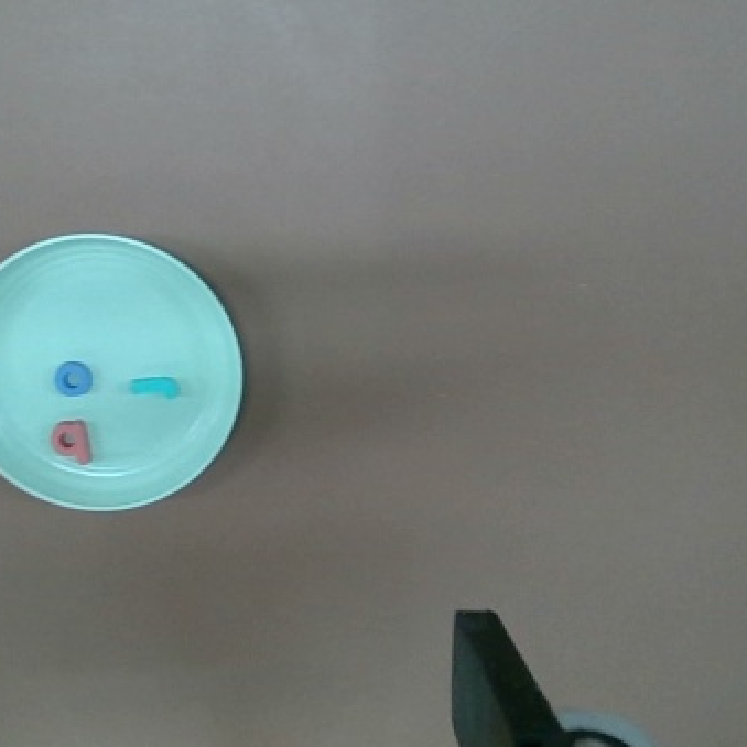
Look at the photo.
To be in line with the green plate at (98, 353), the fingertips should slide 103 mm left.
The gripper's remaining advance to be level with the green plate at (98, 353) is 438 mm.
